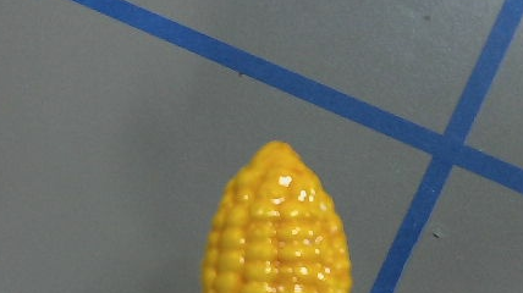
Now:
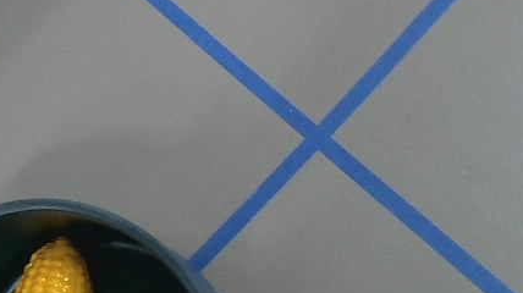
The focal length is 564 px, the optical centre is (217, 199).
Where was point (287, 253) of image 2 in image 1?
out of view
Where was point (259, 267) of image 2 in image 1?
out of view
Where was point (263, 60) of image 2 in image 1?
out of view
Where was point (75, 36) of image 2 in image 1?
out of view
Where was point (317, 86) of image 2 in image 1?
out of view
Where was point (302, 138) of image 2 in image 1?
out of view
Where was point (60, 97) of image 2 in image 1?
out of view
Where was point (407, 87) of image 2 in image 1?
out of view
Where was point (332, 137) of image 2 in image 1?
out of view
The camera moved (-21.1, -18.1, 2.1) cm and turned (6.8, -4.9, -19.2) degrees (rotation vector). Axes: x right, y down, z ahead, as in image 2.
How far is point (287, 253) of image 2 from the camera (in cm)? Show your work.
Match in image 1: out of view, so can't triangulate
Depth: about 31.0 cm
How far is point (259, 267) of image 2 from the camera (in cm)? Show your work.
Match in image 1: out of view, so can't triangulate
Depth: about 31.2 cm
